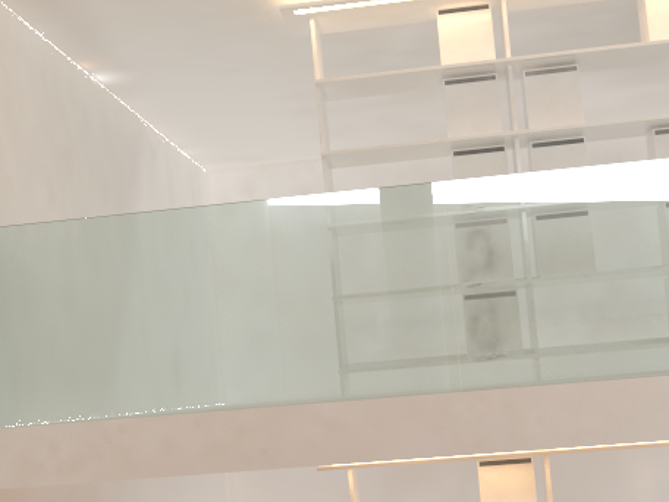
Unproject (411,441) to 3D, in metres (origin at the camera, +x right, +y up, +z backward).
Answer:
(0.27, -0.67, -4.59)

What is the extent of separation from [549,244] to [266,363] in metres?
1.11

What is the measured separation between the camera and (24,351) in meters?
4.87

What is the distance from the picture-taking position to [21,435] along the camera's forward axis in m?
4.72

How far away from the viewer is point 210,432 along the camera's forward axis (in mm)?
4656

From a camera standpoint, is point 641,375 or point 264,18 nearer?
point 641,375

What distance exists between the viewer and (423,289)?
187 inches

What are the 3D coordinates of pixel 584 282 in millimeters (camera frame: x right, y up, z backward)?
(890, -115, -4696)

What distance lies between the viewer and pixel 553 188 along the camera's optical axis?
474 centimetres

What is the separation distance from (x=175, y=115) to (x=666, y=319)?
14.1ft

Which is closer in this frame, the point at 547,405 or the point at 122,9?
the point at 547,405

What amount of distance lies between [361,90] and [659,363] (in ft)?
7.05

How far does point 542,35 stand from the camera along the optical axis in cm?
710

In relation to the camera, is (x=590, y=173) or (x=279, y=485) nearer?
(x=590, y=173)

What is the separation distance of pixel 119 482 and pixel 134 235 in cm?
235

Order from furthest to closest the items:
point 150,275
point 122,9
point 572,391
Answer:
point 122,9
point 150,275
point 572,391

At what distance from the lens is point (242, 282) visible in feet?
15.8

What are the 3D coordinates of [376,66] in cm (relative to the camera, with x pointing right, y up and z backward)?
(23, 104, -744)

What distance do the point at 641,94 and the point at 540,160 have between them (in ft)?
10.6

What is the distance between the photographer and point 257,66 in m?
7.18

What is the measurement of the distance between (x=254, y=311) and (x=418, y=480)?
536 cm

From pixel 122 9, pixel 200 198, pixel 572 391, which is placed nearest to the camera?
pixel 572 391

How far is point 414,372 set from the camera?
15.5ft
